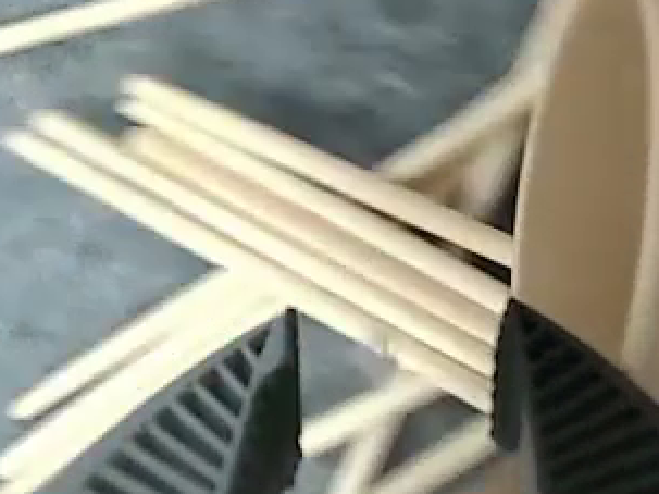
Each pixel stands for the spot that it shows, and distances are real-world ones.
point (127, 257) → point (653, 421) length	5.4 in
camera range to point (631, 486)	3.8 in
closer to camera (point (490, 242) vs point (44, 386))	point (490, 242)
